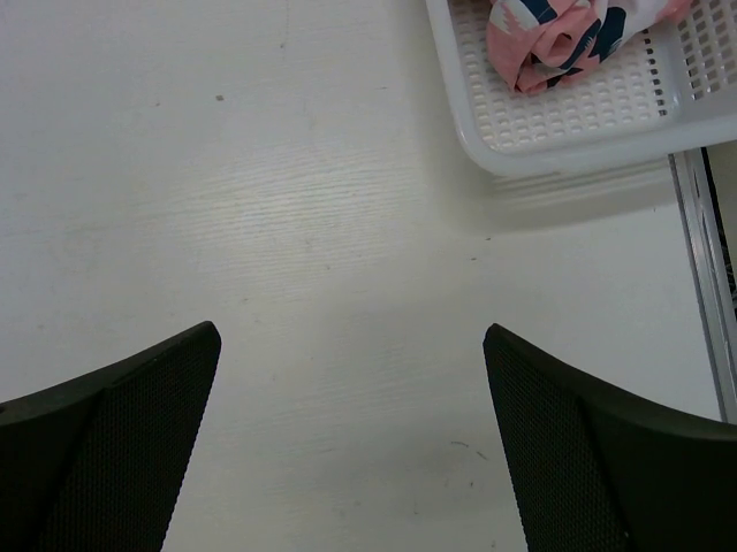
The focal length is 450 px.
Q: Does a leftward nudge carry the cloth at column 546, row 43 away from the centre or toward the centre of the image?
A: toward the centre
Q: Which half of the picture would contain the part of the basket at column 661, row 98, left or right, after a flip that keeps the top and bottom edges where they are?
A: left
